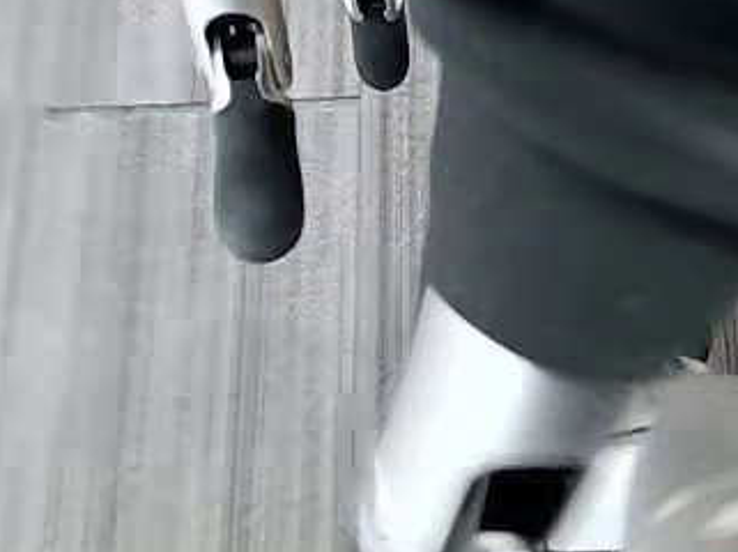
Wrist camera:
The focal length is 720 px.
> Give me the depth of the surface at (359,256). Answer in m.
0.647 metres
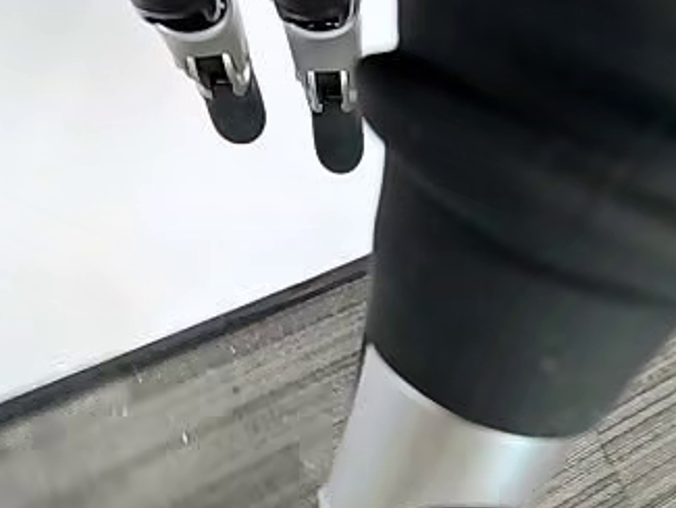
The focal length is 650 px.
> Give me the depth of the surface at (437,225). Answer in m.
0.061 metres
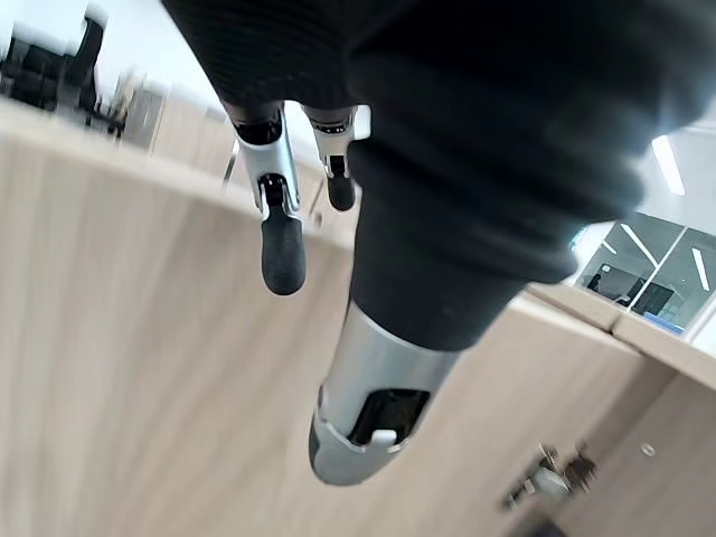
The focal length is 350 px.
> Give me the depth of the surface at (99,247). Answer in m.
0.096 metres
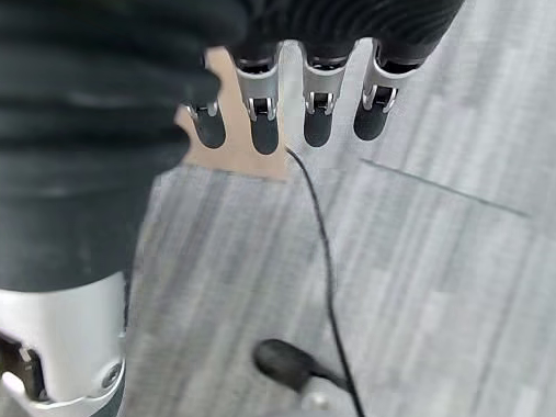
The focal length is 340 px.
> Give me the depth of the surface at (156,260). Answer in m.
0.618 metres
